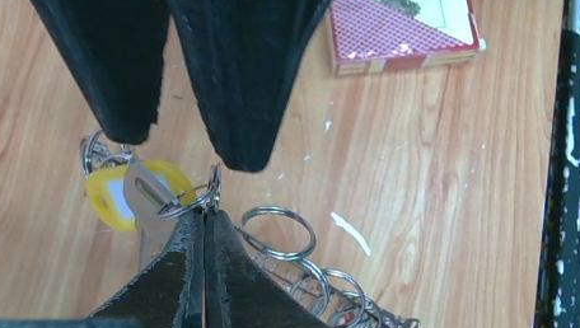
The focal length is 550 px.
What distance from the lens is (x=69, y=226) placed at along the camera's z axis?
34.9 cm

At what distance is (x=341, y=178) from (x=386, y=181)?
0.028 meters

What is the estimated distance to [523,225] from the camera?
356 mm

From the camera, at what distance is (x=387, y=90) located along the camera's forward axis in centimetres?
37.7

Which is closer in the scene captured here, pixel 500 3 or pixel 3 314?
pixel 3 314

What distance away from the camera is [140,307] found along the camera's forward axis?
0.267 feet

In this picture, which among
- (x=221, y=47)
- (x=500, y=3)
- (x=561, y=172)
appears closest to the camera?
(x=221, y=47)

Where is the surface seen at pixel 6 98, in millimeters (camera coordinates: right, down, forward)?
(-204, -47, 372)

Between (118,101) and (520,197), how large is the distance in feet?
0.985

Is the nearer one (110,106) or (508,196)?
(110,106)

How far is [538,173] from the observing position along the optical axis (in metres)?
0.365

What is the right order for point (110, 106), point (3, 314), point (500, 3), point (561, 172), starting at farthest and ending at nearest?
1. point (500, 3)
2. point (561, 172)
3. point (3, 314)
4. point (110, 106)

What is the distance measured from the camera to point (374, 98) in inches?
14.78

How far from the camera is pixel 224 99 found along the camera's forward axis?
10.1 centimetres

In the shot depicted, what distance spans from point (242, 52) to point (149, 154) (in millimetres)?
280

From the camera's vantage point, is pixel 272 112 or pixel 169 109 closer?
pixel 272 112

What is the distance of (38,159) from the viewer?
0.360 metres

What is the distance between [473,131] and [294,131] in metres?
0.114

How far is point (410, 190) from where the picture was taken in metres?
0.360

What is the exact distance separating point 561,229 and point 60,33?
0.332 meters

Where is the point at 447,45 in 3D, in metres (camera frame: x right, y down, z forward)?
(0.097, -0.075, 0.363)

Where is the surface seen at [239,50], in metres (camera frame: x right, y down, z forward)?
(-0.009, -0.020, 0.096)

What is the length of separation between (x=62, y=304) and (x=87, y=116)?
12.8 cm
